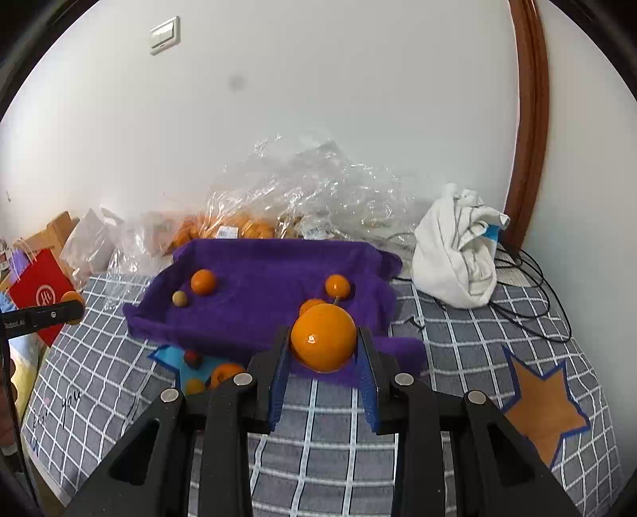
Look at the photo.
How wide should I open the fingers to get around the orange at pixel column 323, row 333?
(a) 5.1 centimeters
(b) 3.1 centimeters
(b)

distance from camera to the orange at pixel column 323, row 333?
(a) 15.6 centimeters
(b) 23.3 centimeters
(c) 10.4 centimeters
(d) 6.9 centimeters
(c)

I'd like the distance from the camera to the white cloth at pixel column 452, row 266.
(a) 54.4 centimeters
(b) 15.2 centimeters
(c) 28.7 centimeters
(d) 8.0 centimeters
(c)

